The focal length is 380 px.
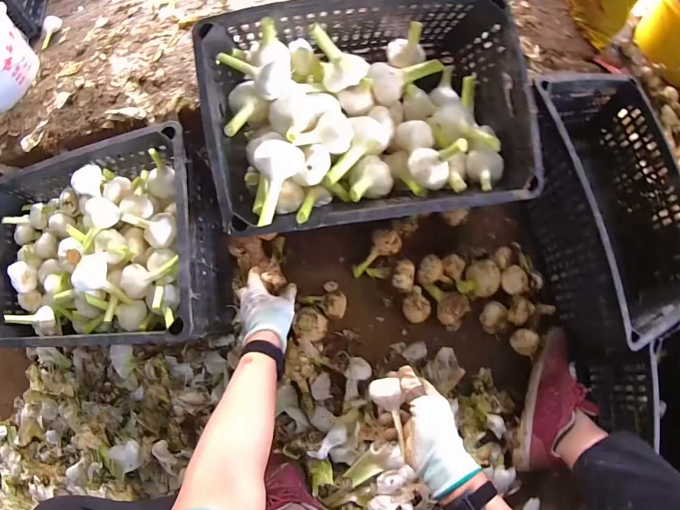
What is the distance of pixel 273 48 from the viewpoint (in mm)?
469

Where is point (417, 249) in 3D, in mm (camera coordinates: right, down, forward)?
(189, -12, 898)

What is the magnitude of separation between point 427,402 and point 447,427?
3.9cm

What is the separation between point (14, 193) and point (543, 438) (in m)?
1.027

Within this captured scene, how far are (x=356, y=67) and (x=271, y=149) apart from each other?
0.199 m

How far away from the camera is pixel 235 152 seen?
0.538 m

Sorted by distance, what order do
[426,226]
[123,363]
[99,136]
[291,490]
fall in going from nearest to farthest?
[291,490]
[123,363]
[99,136]
[426,226]

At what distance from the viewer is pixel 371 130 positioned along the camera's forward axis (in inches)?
19.16

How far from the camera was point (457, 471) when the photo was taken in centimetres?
34.2

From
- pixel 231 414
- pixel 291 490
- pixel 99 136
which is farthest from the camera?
pixel 99 136

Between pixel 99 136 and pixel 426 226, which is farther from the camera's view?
pixel 426 226

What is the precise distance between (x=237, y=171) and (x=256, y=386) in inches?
12.29

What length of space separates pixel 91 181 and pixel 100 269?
0.143 meters

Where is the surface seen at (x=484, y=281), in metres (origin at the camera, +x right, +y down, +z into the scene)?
(0.244, 0.045, 0.595)

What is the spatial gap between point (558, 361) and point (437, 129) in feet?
1.401

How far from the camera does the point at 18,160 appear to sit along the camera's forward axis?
1.910ft

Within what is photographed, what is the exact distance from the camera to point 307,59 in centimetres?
50.6

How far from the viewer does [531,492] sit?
58.5 cm

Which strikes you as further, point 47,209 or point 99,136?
point 99,136

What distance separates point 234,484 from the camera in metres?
0.278

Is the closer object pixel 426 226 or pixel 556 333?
pixel 556 333

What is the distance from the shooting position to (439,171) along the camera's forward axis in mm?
488

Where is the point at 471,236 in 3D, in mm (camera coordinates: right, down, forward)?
(242, -33, 662)
